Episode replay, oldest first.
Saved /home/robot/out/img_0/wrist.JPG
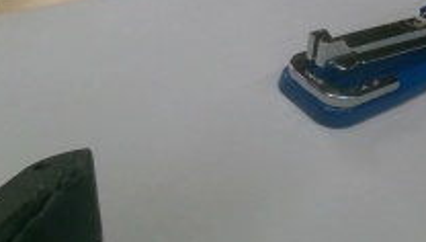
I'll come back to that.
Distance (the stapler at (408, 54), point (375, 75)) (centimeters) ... 2.9
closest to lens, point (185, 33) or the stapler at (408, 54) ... stapler at (408, 54)
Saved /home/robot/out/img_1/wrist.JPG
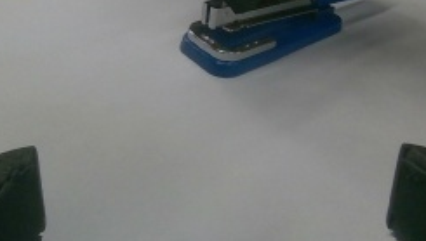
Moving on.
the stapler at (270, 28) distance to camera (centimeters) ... 28.3
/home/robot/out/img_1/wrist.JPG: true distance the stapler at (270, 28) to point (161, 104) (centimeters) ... 10.6
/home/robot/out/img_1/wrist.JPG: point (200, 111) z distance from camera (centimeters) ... 23.1
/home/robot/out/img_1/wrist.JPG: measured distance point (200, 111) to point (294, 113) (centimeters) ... 5.8
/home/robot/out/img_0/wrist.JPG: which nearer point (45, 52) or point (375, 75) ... point (375, 75)
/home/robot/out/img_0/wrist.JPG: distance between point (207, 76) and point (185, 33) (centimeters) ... 5.8
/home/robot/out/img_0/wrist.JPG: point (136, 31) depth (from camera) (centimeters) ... 32.3
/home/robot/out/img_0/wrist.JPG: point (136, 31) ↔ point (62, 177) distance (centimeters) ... 25.5
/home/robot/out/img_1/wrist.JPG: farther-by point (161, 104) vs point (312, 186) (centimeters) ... 3.8
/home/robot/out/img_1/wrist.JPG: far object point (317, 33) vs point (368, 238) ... point (317, 33)
